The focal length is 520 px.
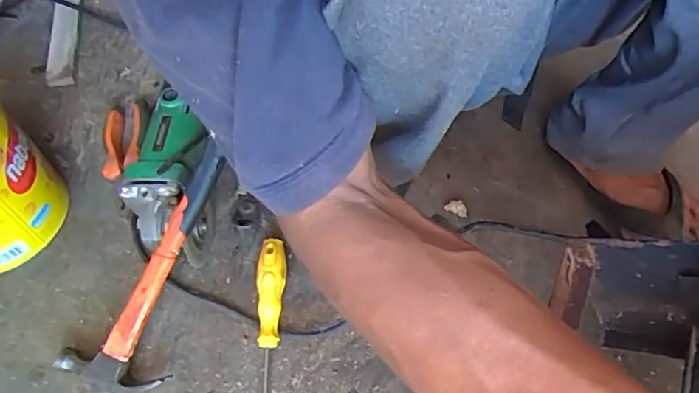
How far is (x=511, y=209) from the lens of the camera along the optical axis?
1.932ft

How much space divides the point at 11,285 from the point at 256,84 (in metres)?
0.439

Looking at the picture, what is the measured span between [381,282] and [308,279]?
30.8 centimetres

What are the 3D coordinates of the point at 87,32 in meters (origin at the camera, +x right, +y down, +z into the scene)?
(-0.379, -0.237, 0.758)

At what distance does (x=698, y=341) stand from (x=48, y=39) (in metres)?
0.847

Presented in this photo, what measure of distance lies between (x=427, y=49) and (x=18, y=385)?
47.0 centimetres

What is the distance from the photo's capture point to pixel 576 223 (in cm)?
58.0

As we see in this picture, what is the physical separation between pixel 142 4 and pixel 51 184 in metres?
0.405

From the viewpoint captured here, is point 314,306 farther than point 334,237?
Yes

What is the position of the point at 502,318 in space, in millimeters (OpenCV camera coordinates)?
(65, 53, 219)

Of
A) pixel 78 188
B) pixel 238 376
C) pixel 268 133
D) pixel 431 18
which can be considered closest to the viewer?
pixel 431 18

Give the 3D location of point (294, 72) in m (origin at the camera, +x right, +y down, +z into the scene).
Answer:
(-0.024, -0.053, 0.223)

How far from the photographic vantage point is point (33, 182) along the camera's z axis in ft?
1.675

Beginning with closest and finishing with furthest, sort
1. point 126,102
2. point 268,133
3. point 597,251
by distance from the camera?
point 268,133 → point 597,251 → point 126,102

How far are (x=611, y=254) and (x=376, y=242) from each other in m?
0.168

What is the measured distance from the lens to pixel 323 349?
0.495 metres

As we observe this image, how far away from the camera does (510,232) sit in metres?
0.568

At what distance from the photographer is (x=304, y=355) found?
490 mm

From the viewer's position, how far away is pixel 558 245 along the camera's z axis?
56.1 cm

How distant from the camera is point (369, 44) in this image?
0.216 m

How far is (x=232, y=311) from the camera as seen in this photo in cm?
50.6

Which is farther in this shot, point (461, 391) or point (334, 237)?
point (334, 237)

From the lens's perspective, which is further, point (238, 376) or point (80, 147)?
point (80, 147)
